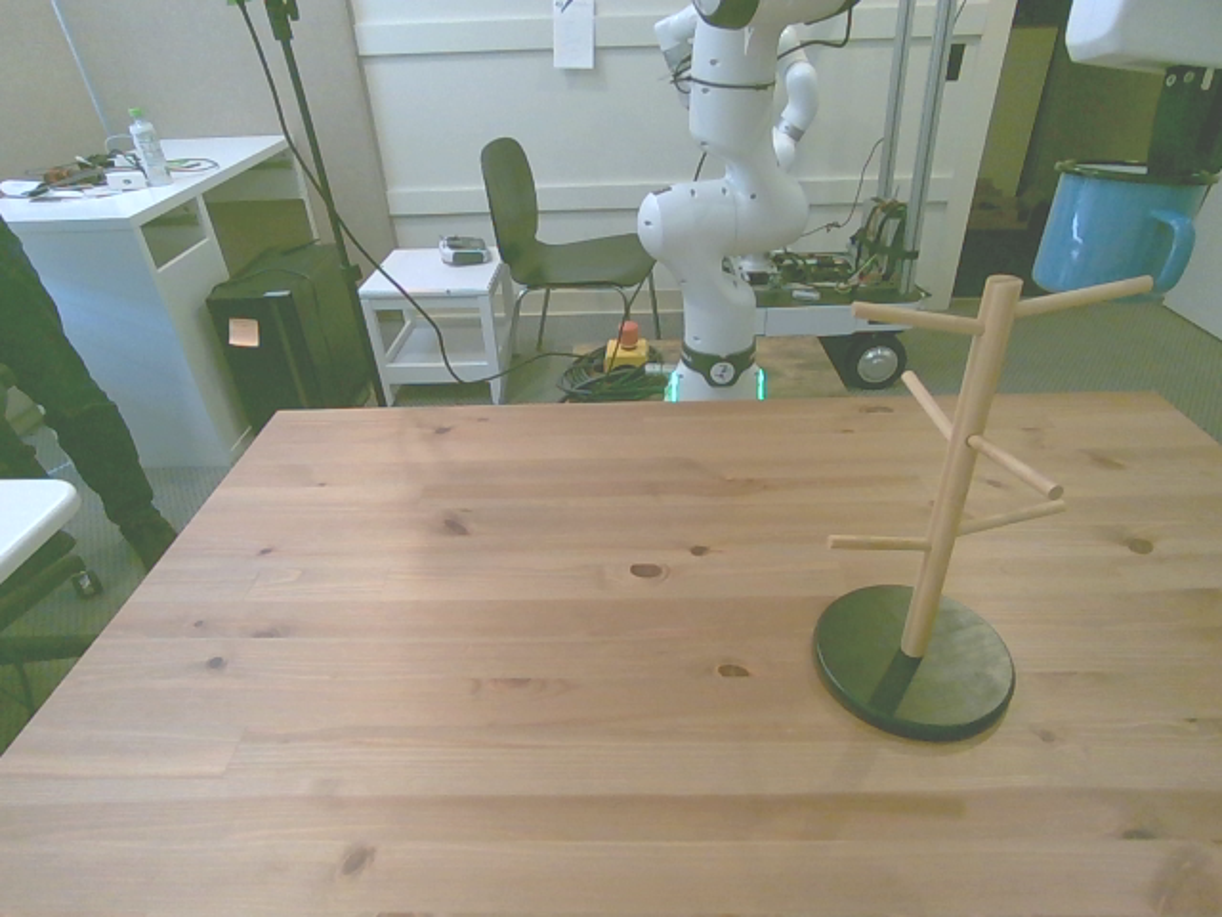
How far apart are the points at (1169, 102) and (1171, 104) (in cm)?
0.2
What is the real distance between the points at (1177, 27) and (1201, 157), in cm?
8.5
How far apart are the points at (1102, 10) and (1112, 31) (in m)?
0.014
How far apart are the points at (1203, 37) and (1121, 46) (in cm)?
5.5
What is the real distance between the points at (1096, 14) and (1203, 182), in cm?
13.5
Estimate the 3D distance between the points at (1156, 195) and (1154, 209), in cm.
0.8
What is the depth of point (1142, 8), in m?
0.421
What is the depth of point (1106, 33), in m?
0.425
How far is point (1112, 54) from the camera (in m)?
0.439
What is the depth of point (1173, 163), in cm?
47.3
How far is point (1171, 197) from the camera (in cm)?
47.8
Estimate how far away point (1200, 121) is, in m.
0.460
